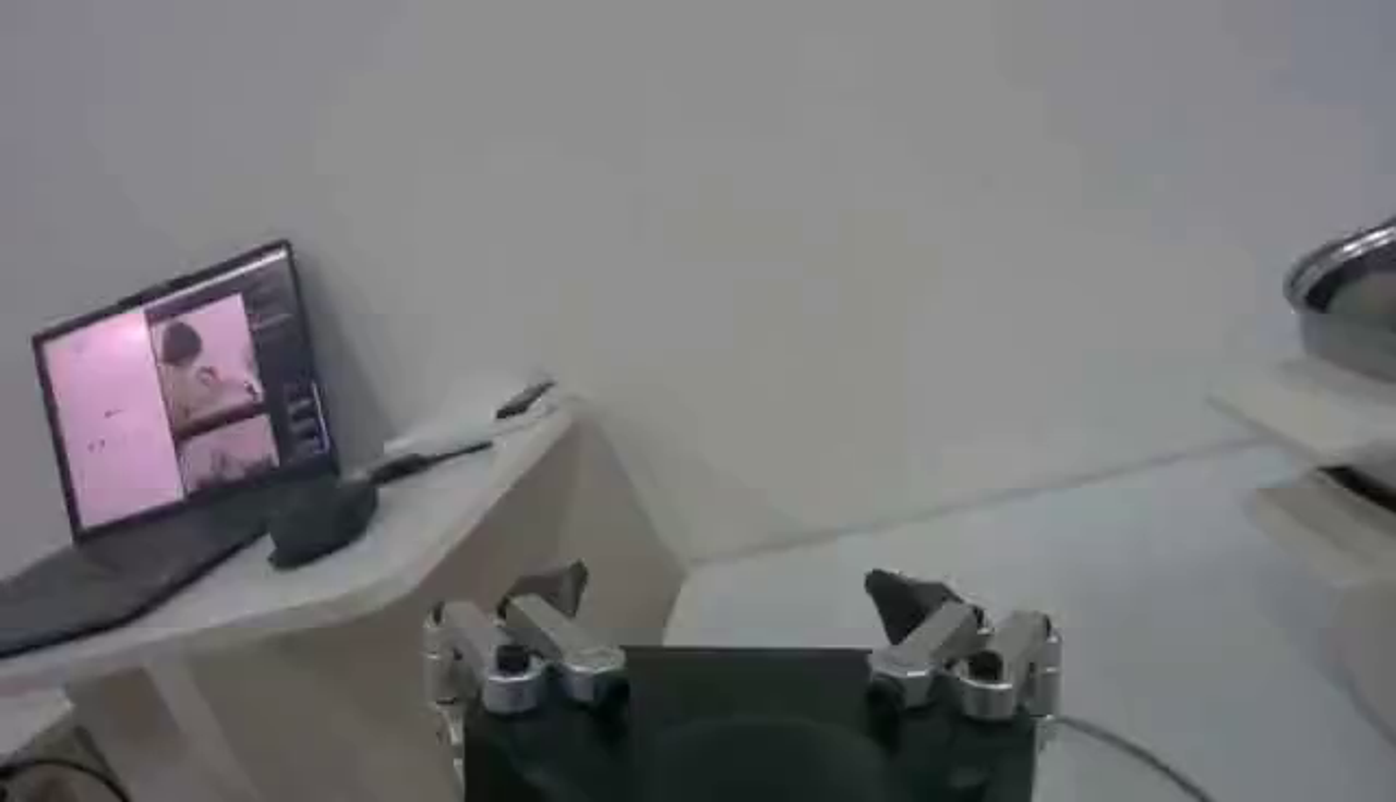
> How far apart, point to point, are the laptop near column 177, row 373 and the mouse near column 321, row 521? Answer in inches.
It's about 17in.
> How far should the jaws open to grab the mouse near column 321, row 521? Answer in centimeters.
8cm, roughly.
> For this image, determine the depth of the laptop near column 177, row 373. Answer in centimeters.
Maybe 79cm.
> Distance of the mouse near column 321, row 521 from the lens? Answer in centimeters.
It's about 50cm away.
